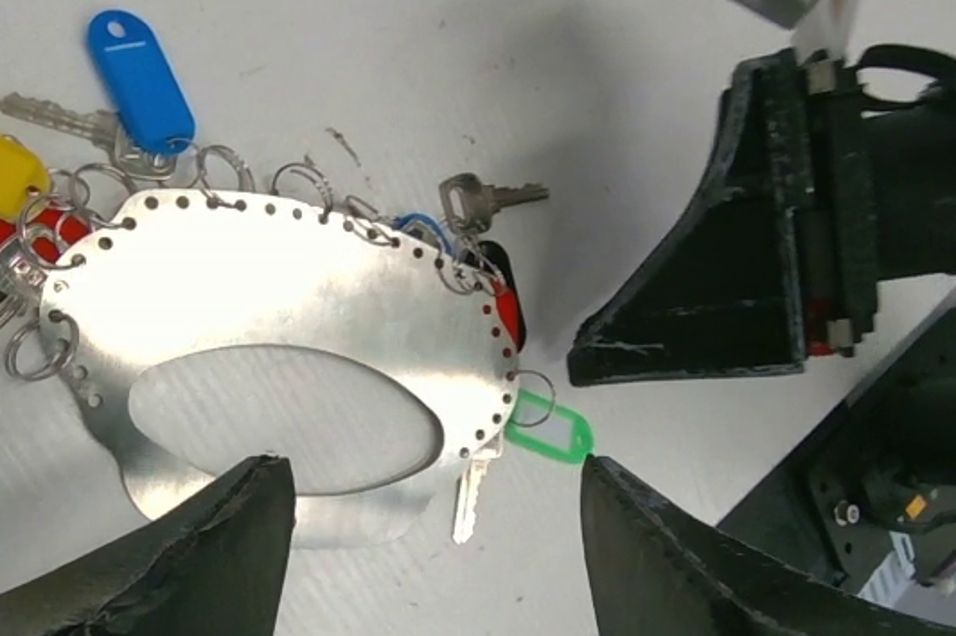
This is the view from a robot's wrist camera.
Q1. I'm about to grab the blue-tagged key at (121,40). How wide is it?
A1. roughly 2.1 centimeters

